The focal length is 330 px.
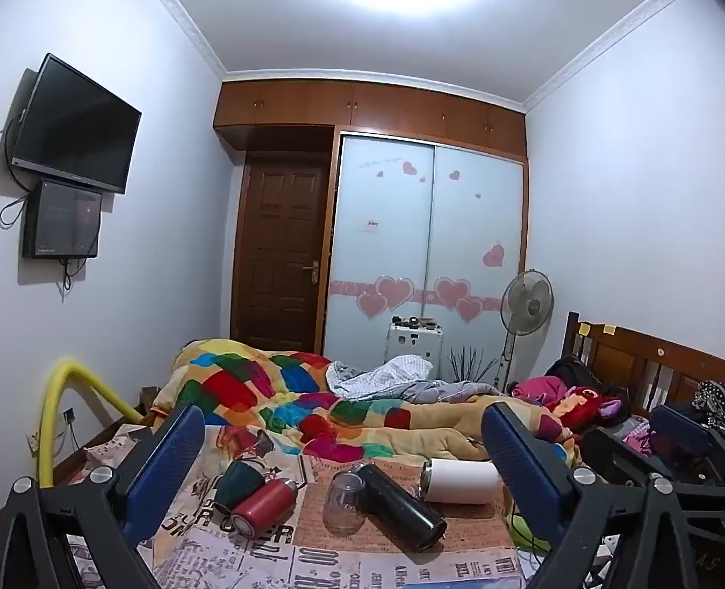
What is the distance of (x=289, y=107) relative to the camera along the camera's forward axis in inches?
90.16

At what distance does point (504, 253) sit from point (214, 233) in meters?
2.448

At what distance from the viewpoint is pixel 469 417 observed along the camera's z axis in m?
0.909

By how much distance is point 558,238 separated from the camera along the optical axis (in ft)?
6.439

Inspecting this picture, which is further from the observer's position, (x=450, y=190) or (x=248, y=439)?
(x=450, y=190)

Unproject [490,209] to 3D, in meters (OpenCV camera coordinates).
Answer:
(1.017, -0.677, 2.418)

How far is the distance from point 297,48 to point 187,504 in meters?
2.637

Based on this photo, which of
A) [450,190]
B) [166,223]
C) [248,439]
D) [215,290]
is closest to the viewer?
[248,439]

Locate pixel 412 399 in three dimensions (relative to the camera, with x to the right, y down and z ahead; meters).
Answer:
(0.172, 0.352, 1.074)

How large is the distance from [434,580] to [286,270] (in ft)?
9.501

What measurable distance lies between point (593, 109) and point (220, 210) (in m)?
3.060

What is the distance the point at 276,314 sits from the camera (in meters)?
3.064

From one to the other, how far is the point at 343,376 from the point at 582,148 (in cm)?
196.4

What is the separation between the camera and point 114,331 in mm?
1369

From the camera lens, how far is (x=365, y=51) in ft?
6.301

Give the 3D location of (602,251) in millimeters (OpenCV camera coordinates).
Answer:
(1328, -252, 1466)

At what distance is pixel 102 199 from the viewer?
1.174m

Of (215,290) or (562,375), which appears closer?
(562,375)

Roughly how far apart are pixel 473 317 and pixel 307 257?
61.64 inches

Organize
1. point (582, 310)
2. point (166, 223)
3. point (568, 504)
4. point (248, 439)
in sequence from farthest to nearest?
point (166, 223), point (582, 310), point (248, 439), point (568, 504)

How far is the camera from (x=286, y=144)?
278.4cm

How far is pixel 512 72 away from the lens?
1.839 m

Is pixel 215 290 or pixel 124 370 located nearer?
pixel 124 370
